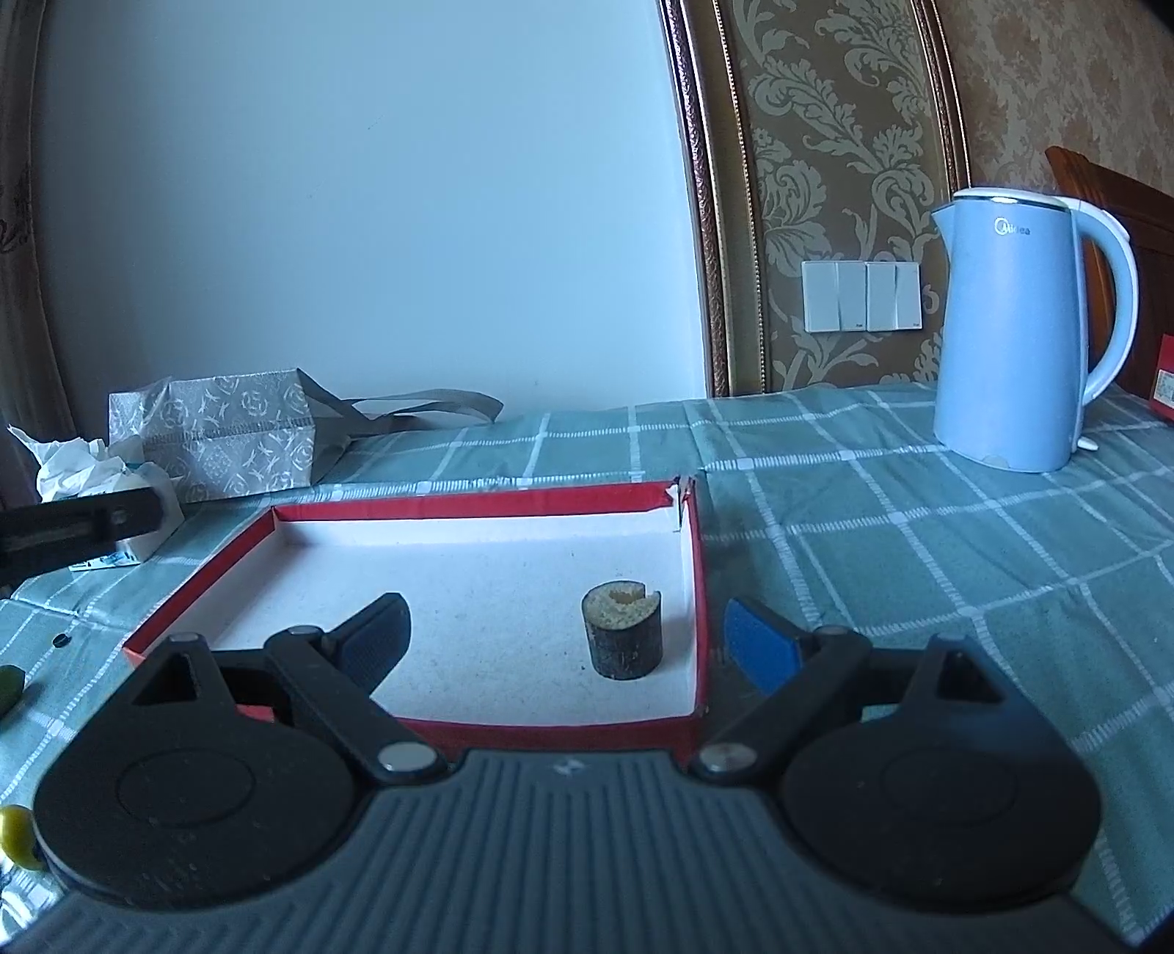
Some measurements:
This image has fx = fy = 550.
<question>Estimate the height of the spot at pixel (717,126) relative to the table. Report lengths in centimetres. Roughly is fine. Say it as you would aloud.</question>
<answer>Thirty-one centimetres</answer>
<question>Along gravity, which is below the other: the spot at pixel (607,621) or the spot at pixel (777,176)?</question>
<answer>The spot at pixel (607,621)</answer>
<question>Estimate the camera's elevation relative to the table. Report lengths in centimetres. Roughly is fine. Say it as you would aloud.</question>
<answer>Nineteen centimetres</answer>
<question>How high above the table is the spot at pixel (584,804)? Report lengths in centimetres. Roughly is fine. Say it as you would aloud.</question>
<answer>Thirteen centimetres</answer>
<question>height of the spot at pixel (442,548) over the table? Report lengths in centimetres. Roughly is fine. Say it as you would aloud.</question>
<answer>Zero centimetres</answer>
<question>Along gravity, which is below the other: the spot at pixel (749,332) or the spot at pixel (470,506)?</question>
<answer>The spot at pixel (470,506)</answer>
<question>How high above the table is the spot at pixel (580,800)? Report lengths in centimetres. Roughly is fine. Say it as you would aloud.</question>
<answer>Thirteen centimetres</answer>
